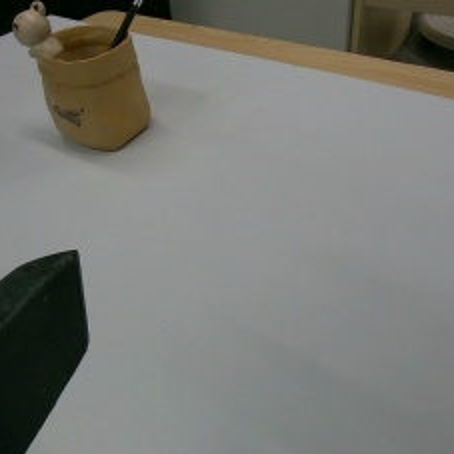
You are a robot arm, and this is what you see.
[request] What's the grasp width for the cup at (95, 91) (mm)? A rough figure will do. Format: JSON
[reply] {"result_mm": 75}
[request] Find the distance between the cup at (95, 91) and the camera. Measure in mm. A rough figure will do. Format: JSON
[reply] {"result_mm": 324}
